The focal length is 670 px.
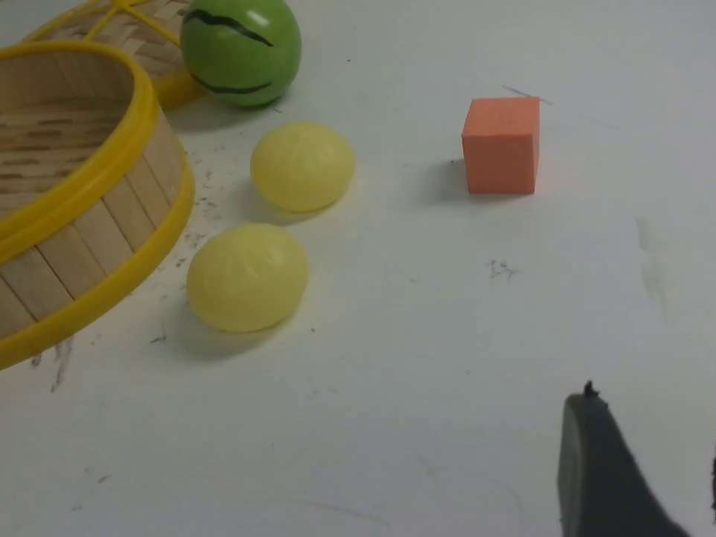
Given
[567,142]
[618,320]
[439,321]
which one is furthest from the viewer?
[567,142]

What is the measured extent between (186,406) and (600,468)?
0.755 ft

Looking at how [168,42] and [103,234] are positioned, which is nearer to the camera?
[103,234]

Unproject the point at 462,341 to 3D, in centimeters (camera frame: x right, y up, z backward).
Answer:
(4.4, -3.1, -28.0)

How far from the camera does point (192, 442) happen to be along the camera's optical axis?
0.904 ft

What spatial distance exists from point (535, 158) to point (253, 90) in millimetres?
193

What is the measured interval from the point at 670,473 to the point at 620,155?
17.9 centimetres

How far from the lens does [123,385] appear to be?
307mm

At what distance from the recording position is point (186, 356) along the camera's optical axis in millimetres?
312

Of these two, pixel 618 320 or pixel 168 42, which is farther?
pixel 168 42

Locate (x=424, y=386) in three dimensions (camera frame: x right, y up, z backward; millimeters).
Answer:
(27, -47, -269)

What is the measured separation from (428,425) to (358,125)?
8.74 inches

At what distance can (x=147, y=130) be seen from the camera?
34.8cm

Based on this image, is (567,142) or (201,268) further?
(567,142)

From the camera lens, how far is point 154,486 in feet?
0.868

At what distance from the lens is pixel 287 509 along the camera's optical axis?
24.4 centimetres

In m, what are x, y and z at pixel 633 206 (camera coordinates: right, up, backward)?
(0.130, 0.029, -0.314)

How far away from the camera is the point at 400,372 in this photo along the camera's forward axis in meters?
0.276

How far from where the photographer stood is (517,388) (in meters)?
0.258

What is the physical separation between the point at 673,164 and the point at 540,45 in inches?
5.92

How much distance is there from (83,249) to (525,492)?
0.225 m

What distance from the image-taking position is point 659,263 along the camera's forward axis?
0.285 m

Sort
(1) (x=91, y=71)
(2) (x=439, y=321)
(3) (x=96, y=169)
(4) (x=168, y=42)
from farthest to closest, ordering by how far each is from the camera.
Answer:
(4) (x=168, y=42) → (1) (x=91, y=71) → (3) (x=96, y=169) → (2) (x=439, y=321)
